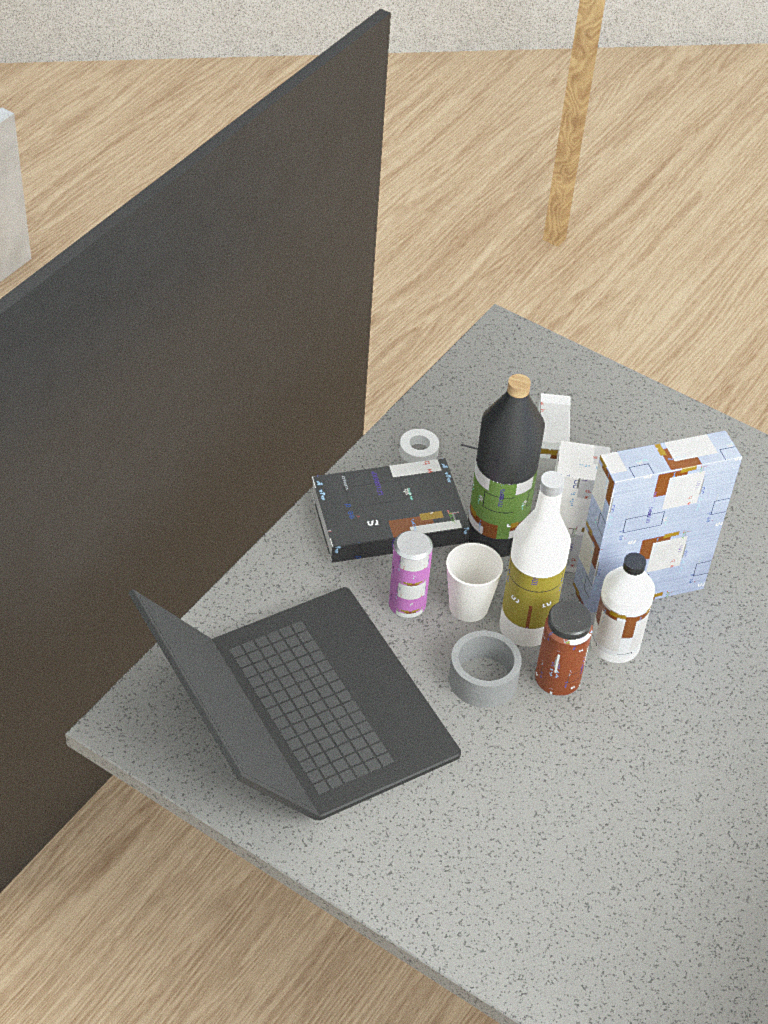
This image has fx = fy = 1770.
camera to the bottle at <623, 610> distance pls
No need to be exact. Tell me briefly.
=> 2.4 m or so.
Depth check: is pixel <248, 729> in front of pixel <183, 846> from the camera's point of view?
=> Yep
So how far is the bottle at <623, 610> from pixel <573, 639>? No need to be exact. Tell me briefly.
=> Straight line: 0.1 m.
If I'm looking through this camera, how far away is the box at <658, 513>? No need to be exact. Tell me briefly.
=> About 2.4 m.
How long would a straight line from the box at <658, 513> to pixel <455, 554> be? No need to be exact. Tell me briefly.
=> roughly 0.3 m
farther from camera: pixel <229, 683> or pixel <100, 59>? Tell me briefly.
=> Looks like pixel <100, 59>.
